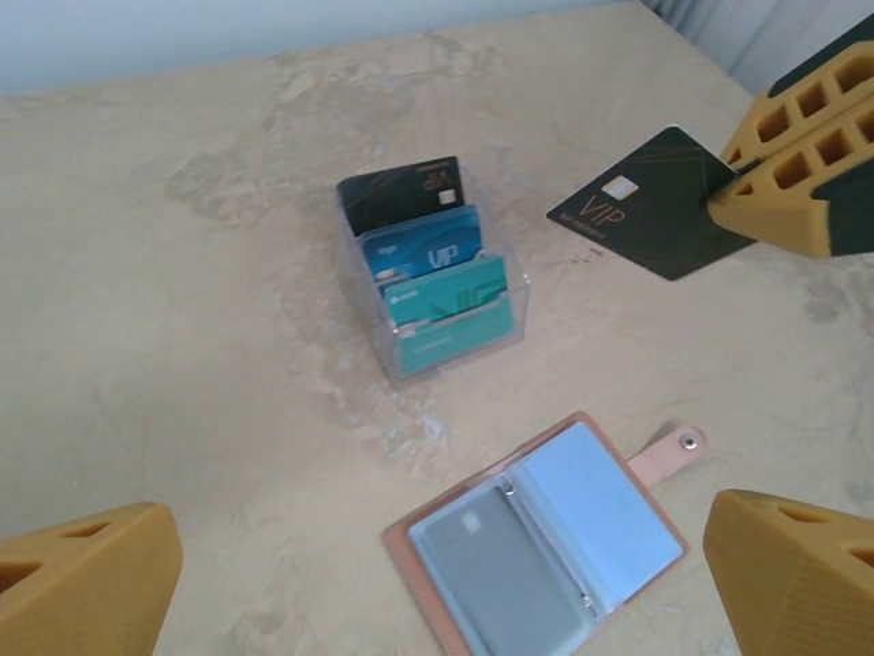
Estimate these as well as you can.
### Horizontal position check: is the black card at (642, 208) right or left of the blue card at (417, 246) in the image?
right

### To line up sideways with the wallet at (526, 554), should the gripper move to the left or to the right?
right

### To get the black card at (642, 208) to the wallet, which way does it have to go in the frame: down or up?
down

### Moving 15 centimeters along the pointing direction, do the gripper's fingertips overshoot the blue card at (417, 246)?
nope

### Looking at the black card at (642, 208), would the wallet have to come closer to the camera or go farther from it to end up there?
closer

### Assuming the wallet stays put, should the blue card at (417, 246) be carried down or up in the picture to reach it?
down

